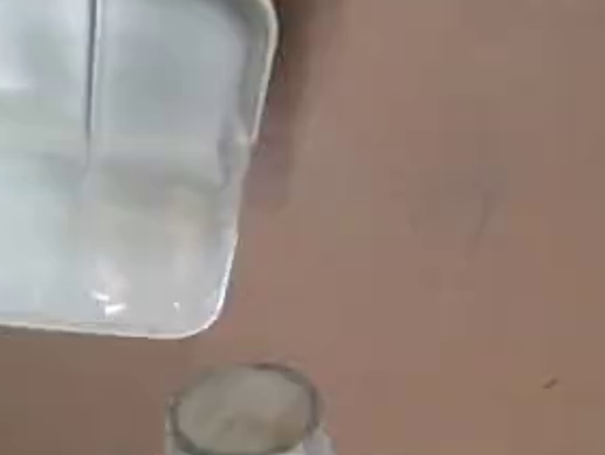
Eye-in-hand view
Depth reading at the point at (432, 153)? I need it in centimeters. 23.8
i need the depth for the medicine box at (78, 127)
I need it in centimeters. 19.2
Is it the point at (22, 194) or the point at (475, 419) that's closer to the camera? point at (22, 194)
